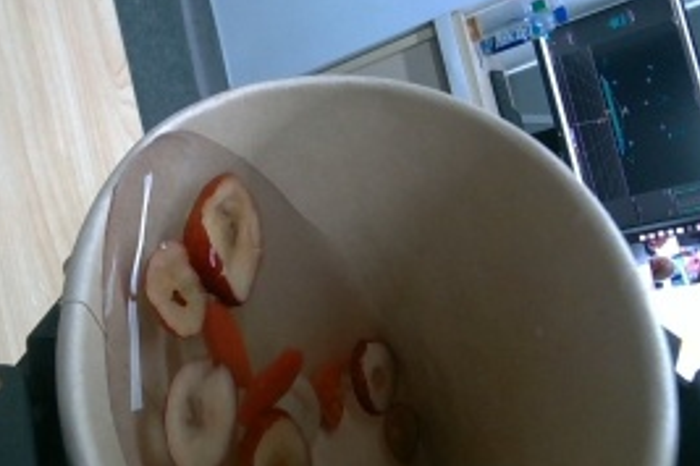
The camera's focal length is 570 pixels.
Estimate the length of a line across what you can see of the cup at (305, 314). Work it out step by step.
True size ≈ 7.5 cm
Endpoints: (64, 314), (651, 314)
Size in pixels = 651 - 64 = 587 px
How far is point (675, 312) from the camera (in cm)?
148.1
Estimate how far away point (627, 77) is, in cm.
152.3
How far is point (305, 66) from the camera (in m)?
1.538
